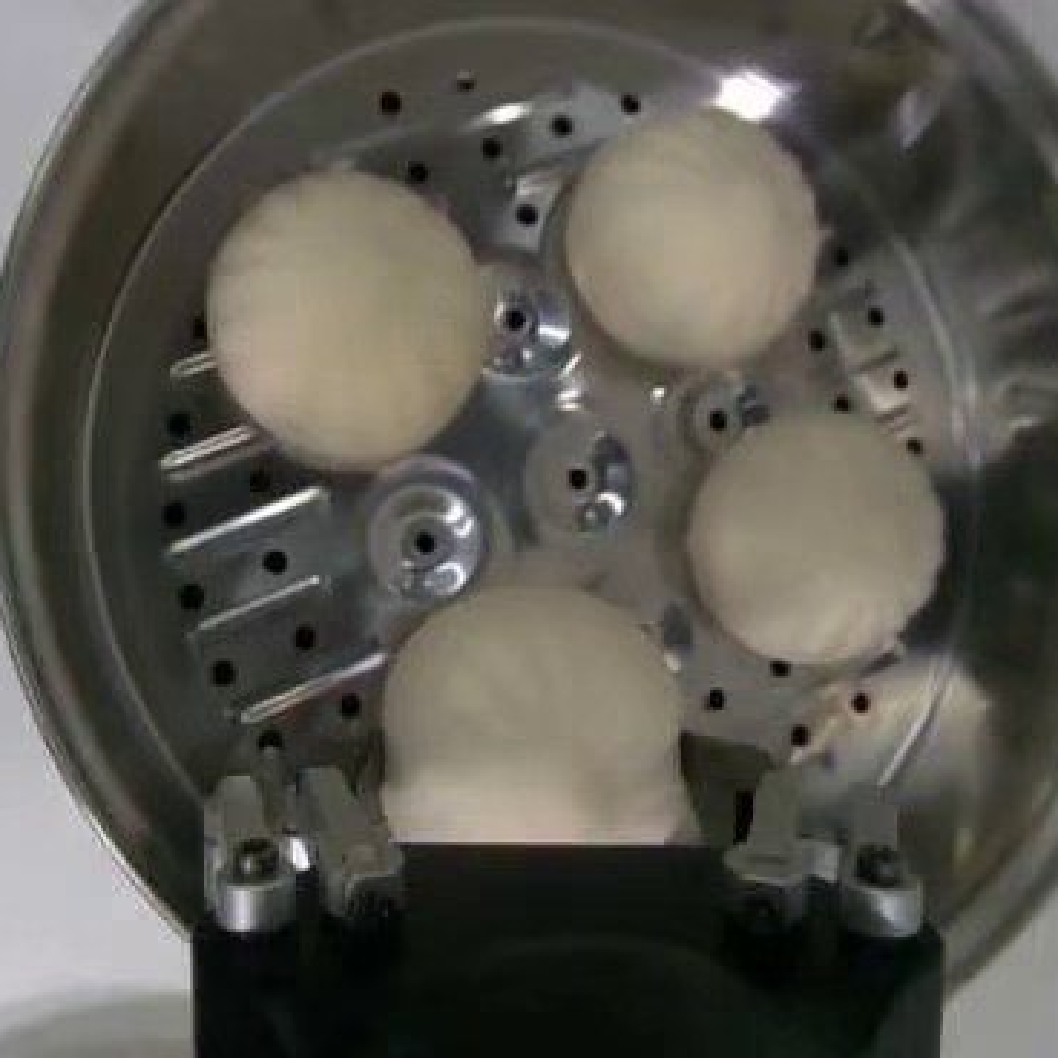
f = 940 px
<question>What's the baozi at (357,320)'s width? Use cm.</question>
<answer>7.3 centimetres.</answer>
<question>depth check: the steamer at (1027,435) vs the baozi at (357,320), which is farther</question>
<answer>The steamer.</answer>
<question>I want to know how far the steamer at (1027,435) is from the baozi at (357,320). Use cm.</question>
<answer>20.2 centimetres.</answer>
